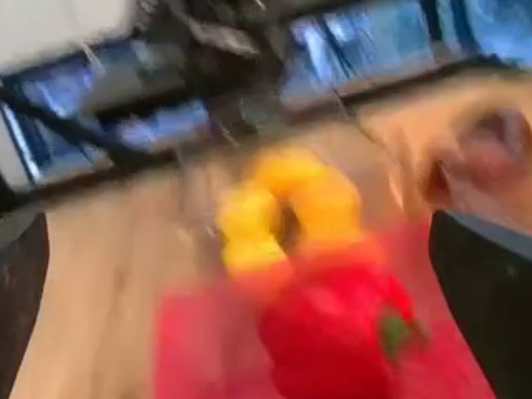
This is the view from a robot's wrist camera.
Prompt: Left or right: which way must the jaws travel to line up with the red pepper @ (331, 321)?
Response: right

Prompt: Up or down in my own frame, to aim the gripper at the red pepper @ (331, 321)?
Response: down

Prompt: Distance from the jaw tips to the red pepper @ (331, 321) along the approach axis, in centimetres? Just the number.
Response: 13.0

